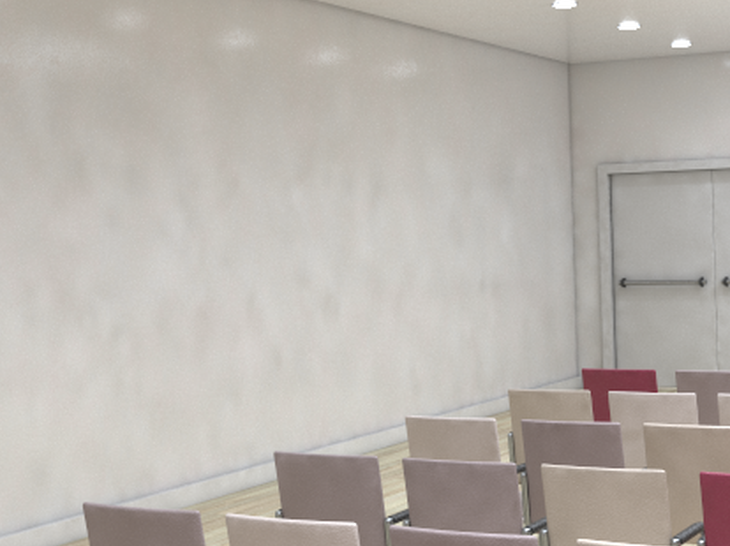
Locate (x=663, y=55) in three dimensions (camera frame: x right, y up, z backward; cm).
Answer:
(310, 227, -1638)

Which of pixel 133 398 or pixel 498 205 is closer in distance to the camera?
pixel 133 398

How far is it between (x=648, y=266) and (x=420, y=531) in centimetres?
1268

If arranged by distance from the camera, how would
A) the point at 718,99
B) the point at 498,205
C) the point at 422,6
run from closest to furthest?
the point at 422,6
the point at 498,205
the point at 718,99

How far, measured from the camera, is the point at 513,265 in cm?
1545

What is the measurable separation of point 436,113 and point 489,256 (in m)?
1.72

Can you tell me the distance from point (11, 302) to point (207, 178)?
2191mm

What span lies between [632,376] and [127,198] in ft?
10.6

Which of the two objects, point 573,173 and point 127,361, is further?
point 573,173

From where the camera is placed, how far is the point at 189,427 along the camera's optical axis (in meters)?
10.2

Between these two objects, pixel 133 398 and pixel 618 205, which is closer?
pixel 133 398

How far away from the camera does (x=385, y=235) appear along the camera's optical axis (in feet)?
42.3

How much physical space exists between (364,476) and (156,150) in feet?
14.7

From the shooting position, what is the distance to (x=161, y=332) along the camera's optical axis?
32.6ft

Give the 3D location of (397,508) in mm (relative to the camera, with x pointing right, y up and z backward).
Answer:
(201, -1474, -9865)

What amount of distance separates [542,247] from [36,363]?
826cm

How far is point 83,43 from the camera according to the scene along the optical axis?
9.23m

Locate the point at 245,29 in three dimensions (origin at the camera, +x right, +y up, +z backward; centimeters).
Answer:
(-84, 172, -1092)

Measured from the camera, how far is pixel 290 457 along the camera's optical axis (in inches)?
238

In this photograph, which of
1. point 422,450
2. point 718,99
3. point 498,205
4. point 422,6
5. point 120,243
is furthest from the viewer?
point 718,99

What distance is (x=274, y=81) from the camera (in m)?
11.3

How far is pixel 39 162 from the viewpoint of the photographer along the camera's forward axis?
8.85m

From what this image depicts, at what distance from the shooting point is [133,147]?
968 centimetres
